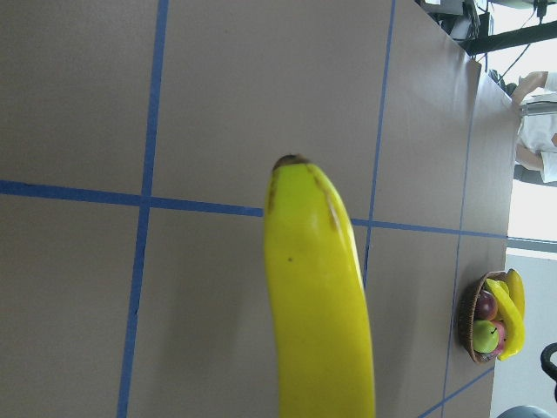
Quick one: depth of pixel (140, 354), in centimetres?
about 37.8 cm
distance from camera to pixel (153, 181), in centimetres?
about 37.6 cm
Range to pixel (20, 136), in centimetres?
about 29.7 cm
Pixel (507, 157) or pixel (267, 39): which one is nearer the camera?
pixel (267, 39)
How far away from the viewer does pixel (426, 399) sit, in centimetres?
about 86.6 cm
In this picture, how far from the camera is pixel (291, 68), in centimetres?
about 49.6 cm
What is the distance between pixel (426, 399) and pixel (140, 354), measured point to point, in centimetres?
about 71.4 cm
